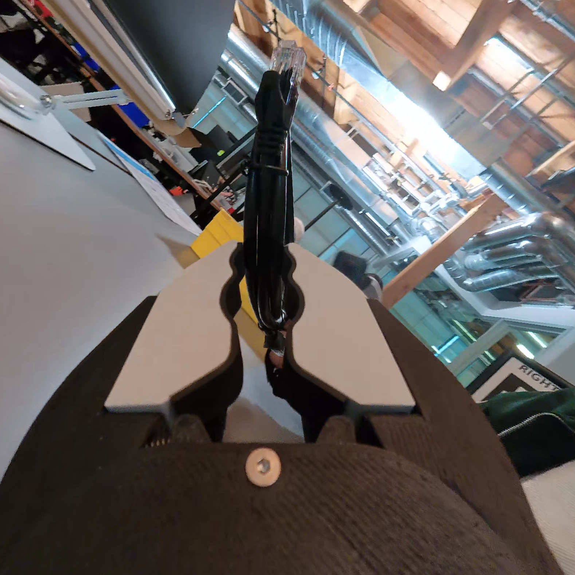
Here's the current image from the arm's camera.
I need to know which is nearer the camera, the point at (47, 371) or the point at (526, 218). point at (47, 371)
For this image, determine the depth of the point at (97, 137). (Unit: centimeters) Leave out the unit. 60.3
Which is further off, the point at (216, 167) or the point at (173, 368)? point at (216, 167)
Give me the range from the camera to the point at (233, 486). (Unit: centimeters) Leave out the unit. 5.0
What depth does the camera see the point at (47, 387) at? (Unit: centimeters) Leave out the unit. 13.2
